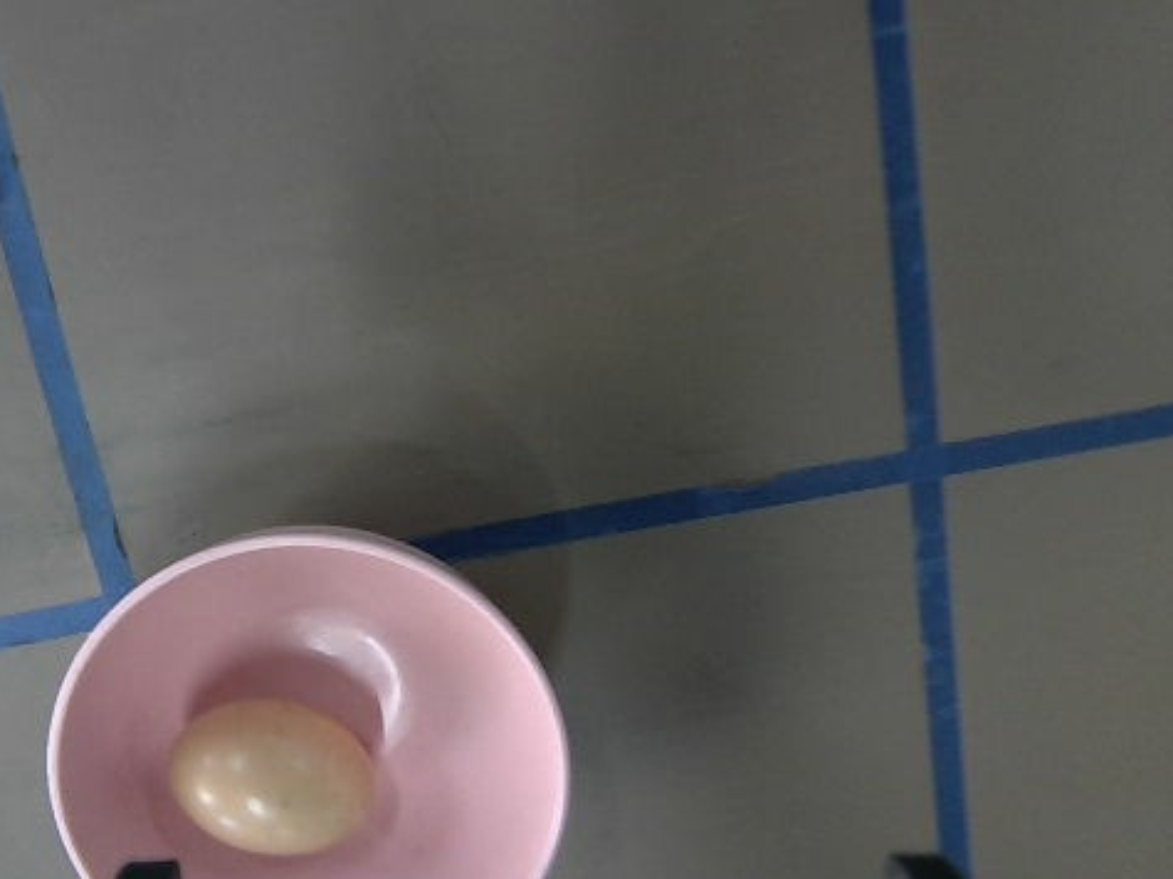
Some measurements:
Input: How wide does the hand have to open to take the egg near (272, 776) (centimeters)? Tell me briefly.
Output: 5.8 cm or so.
